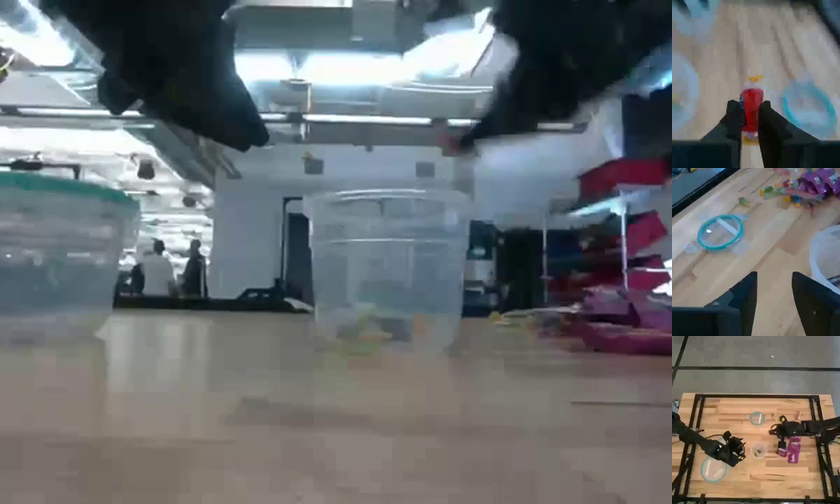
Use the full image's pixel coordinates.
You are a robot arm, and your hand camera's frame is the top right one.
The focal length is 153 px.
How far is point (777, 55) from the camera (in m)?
0.404
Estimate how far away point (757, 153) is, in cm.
23.5
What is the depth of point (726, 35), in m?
0.436
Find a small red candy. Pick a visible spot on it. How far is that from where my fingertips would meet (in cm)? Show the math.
Where the fingertips would meet: pixel (751, 111), depth: about 10.9 cm
Small red candy: pixel (751, 104), depth: about 10.1 cm
Ahead = object depth - fingertip depth = 10.1 - 10.9 = -0.8 cm
Right of the fingertips: about -0.1 cm
Down from the fingertips: about -0.6 cm
Total distance = sqrt(ahead^2 + right^2 + down^2) = sqrt((-0.8)^2 + (-0.1)^2 + (-0.6)^2) = 1.0 cm
